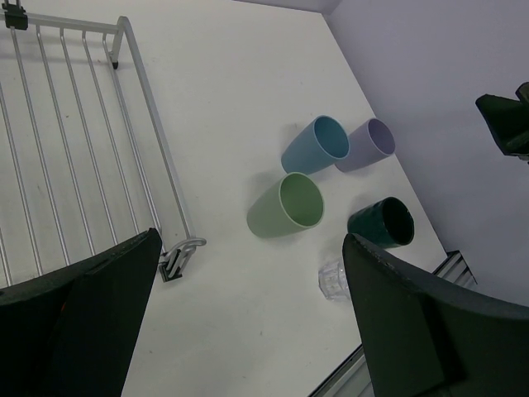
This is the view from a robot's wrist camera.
(1) If the image gets a direction arrow showing which way the gripper must move to reach the light blue cup, does it point left or right?
Solution: right
(2) To separate the light blue cup from the gripper, is it good advice to move the light blue cup toward the camera image's right?
Solution: yes
(3) Imagine arms parked at each side of the frame. Which arm, left or right, would need to stretch less to reach the dish rack at 83,179?
Solution: left
